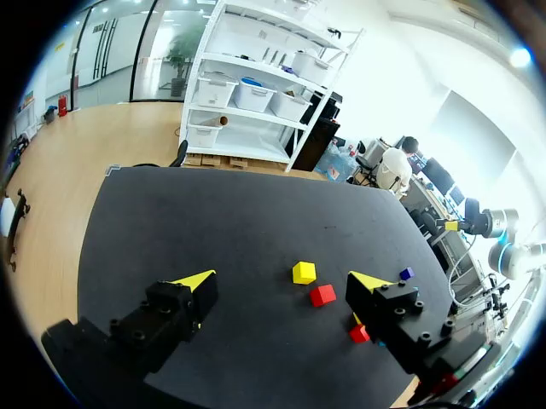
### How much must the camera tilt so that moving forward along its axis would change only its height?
49°

